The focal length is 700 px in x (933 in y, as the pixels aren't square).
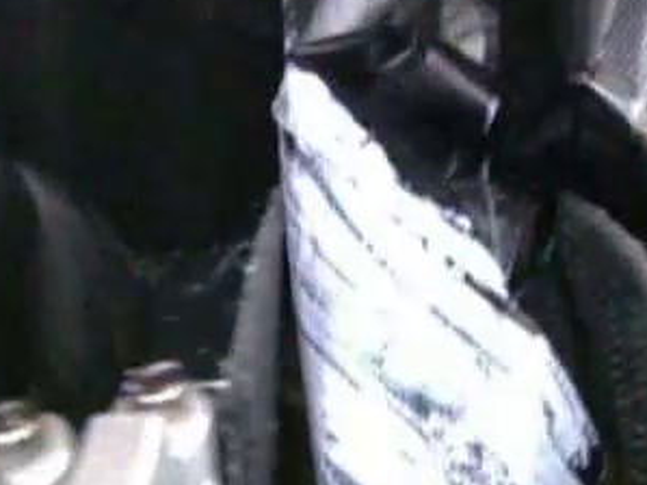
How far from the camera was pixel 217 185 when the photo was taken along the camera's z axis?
7.37 inches

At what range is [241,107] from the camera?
181mm

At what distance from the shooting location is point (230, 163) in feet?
0.610

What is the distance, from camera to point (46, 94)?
0.557 feet

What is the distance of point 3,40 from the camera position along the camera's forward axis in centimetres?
16.3

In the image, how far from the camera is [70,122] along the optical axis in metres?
0.176

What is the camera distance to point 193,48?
174mm
